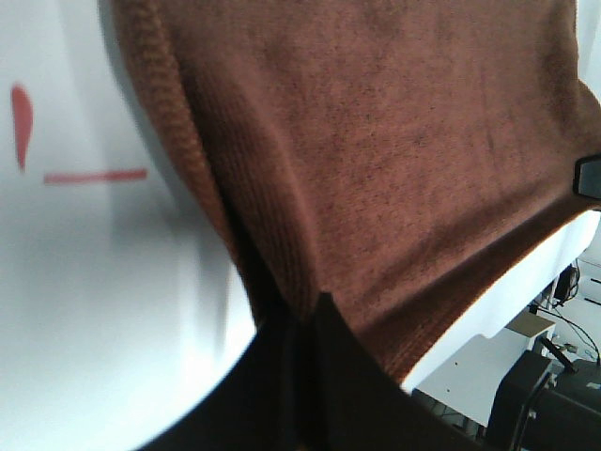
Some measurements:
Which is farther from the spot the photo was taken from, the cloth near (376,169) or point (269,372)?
The cloth near (376,169).
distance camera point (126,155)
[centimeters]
About 11.6 cm.
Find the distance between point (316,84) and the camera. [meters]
About 0.158 m.
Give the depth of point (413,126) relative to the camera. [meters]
About 0.205 m.
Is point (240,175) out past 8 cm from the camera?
Yes.
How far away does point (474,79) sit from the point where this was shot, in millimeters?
About 242 mm.
